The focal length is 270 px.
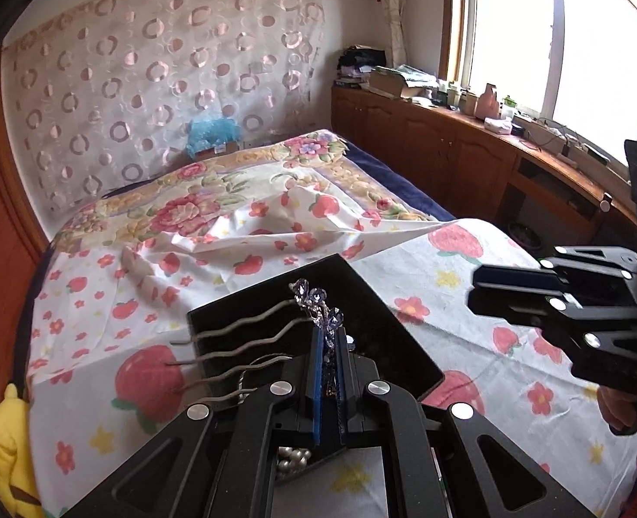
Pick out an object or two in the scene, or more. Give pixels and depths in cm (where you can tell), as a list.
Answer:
- yellow plush toy [3,442]
- open black box [399,321]
- rumpled strawberry sheet [286,221]: 78.7 cm
- hair comb [316,301]: 13.5 cm
- cluttered wooden cabinet [459,155]: 117.9 cm

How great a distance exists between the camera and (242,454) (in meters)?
0.049

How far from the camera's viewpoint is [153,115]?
1.332m

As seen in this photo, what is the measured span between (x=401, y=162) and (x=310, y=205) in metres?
1.118

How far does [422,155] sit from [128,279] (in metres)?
1.538

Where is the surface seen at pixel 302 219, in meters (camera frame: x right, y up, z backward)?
(-0.044, 0.110, -0.738)

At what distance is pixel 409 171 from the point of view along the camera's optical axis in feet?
5.031

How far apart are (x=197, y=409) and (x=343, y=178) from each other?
1.035 metres

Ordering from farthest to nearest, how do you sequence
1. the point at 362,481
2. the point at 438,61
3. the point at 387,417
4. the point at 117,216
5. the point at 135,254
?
the point at 438,61 → the point at 117,216 → the point at 135,254 → the point at 362,481 → the point at 387,417

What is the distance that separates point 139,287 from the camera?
0.602m

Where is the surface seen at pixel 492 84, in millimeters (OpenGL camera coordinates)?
(946, 981, -1004)

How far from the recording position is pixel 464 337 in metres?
0.216

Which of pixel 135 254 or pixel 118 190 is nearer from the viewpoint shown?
pixel 135 254

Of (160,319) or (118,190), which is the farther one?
(118,190)

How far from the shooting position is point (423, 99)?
133.3cm

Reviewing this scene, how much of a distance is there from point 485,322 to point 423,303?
71 mm

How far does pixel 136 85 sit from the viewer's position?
3.705 ft

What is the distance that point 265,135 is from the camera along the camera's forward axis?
1828mm
